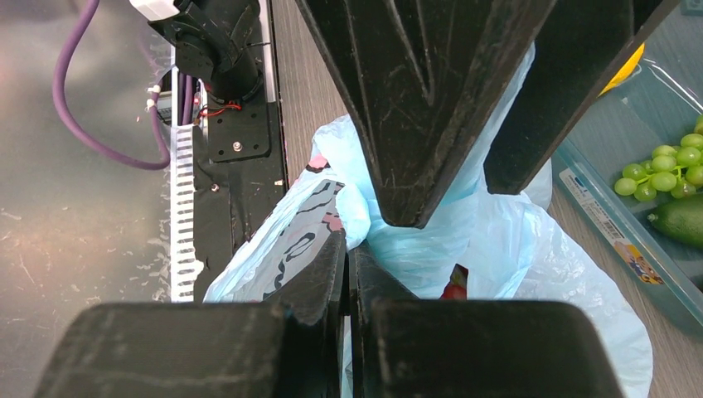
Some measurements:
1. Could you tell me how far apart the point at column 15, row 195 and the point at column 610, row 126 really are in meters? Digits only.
0.682
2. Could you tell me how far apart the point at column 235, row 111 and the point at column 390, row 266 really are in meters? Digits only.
0.347
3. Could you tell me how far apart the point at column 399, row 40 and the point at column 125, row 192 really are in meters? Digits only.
0.423
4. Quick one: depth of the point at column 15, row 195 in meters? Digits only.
0.408
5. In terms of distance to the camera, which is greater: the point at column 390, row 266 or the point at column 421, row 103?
point at column 390, row 266
